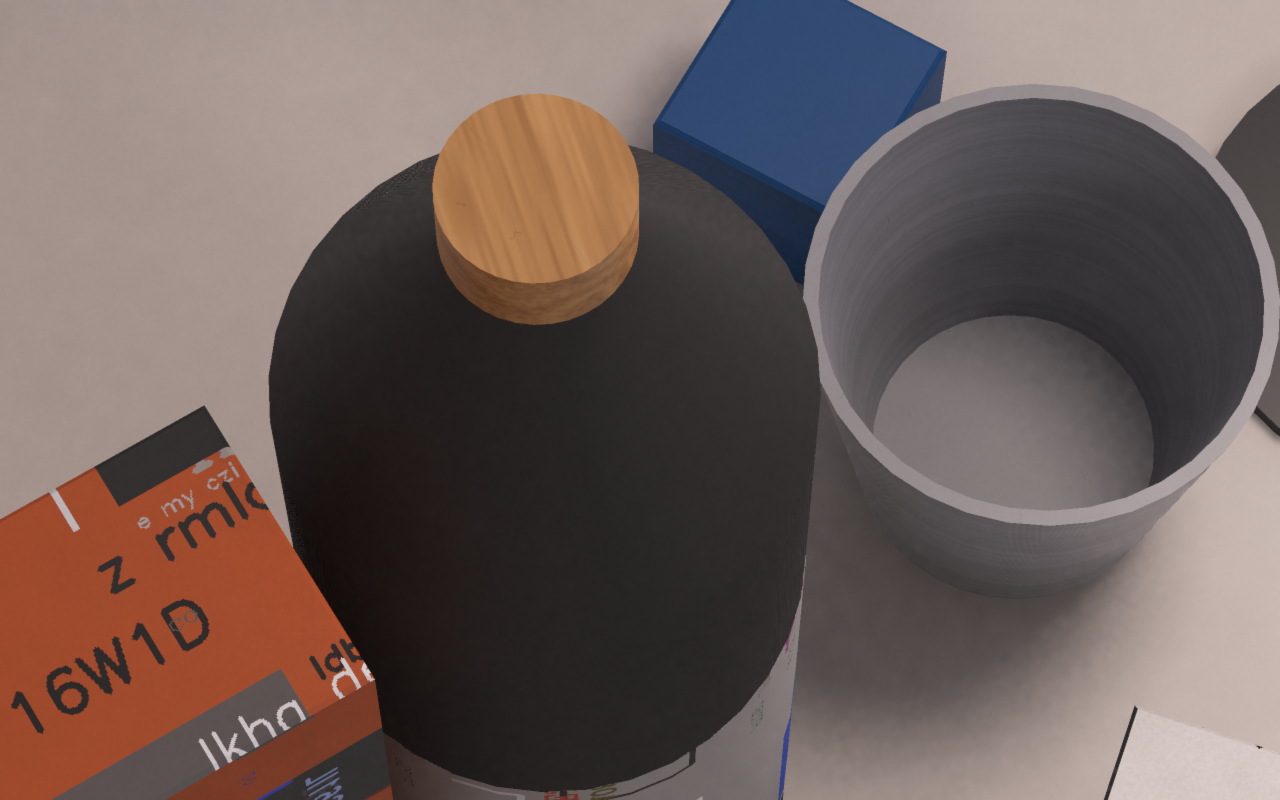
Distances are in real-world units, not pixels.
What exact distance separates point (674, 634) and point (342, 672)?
0.074 metres

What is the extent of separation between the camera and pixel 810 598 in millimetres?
1051

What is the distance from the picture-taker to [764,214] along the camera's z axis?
1053 millimetres

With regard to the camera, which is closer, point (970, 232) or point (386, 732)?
point (386, 732)

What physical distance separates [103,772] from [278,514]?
308 mm

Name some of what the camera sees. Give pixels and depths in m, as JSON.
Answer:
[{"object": "cube", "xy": [793, 107], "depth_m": 1.043}, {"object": "cup", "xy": [1036, 330], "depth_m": 1.068}]

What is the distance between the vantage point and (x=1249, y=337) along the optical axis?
3.258 ft

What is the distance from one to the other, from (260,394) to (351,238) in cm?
26.0

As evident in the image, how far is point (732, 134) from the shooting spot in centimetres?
104.0

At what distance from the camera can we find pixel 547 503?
0.783 meters

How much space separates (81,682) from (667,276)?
10.7cm

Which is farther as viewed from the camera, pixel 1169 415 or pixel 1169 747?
pixel 1169 415

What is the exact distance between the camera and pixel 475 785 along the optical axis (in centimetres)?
87.8

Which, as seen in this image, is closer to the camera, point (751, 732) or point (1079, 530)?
point (751, 732)

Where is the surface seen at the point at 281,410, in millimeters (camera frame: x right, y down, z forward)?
(-57, 2, 812)

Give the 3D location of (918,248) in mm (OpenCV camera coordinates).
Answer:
(56, -31, 1035)

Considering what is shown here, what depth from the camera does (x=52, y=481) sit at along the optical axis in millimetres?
1060

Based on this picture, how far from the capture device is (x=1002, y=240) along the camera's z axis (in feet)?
3.426
